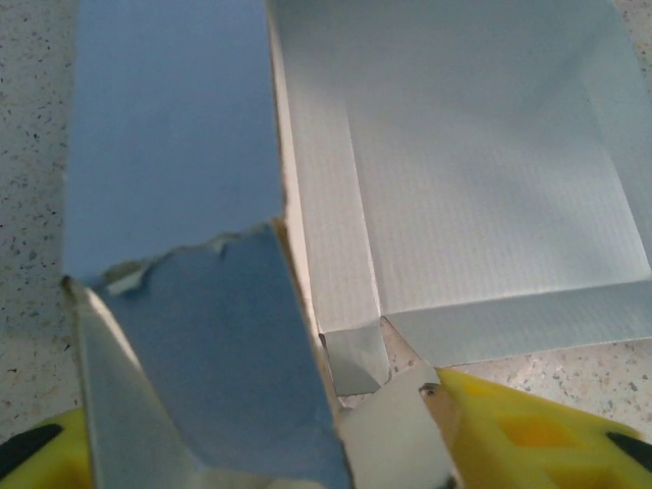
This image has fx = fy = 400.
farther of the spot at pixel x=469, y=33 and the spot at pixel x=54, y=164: spot at pixel x=469, y=33
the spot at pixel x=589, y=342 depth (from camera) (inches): 6.9
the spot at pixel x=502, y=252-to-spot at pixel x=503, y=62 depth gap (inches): 1.2
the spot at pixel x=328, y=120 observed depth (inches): 7.9
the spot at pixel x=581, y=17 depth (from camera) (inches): 9.0
